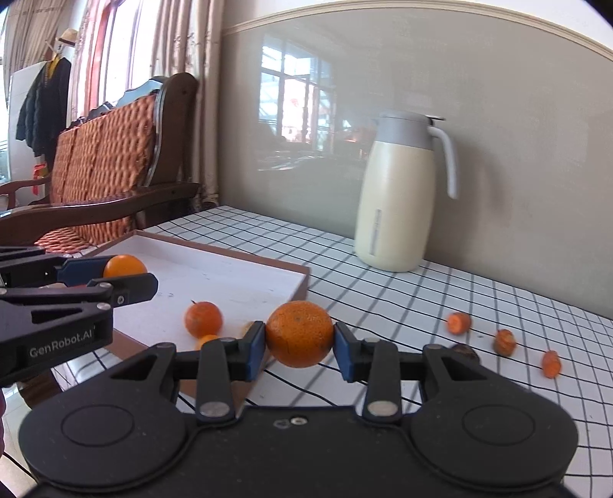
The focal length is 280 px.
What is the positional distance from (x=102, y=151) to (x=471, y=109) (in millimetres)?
1174

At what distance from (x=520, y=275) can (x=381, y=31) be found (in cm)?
59.2

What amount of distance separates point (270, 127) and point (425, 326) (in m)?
0.599

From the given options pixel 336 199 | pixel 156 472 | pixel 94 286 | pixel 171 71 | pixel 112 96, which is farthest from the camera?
pixel 112 96

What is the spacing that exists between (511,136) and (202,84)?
2.614 feet

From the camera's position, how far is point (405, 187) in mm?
423

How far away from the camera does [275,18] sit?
0.558 meters

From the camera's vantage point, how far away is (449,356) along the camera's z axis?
79 mm

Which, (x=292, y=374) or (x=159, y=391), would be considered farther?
(x=292, y=374)

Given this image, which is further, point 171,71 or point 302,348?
point 171,71

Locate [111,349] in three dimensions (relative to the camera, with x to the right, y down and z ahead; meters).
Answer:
(-0.201, 0.095, 0.248)

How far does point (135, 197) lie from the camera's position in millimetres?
608

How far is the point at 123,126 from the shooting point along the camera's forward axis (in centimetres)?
74.7

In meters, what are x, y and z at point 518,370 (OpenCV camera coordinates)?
(0.267, 0.134, 0.255)

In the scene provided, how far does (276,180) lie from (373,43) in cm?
42.6

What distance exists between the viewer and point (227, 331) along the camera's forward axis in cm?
31.5

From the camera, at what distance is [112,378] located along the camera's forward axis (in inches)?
2.45

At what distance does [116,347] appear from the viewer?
0.780 ft

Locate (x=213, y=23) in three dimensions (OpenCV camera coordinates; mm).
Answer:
(-253, -696, 592)

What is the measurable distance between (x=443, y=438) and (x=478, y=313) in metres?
0.411

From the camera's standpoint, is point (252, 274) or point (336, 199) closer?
point (252, 274)

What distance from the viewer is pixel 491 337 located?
1.039 ft

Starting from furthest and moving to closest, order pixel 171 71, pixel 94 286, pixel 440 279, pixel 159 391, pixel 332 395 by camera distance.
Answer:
pixel 171 71, pixel 440 279, pixel 332 395, pixel 94 286, pixel 159 391
